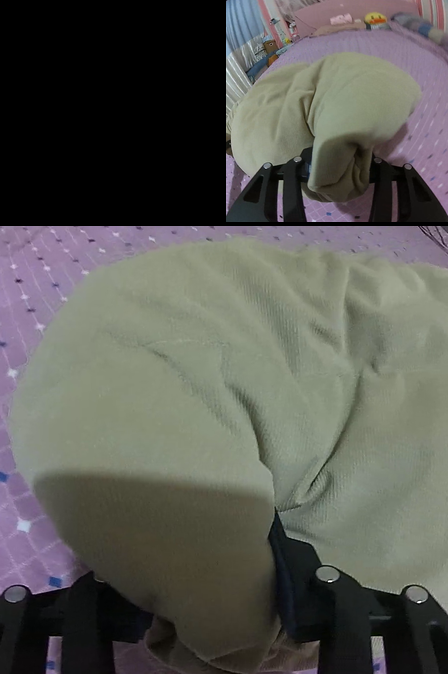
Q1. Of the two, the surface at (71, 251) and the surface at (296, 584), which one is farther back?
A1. the surface at (71, 251)

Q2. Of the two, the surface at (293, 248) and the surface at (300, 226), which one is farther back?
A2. the surface at (300, 226)

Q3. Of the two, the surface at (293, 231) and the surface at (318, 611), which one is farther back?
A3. the surface at (293, 231)

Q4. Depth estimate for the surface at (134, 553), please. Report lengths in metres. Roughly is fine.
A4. ~0.08 meters

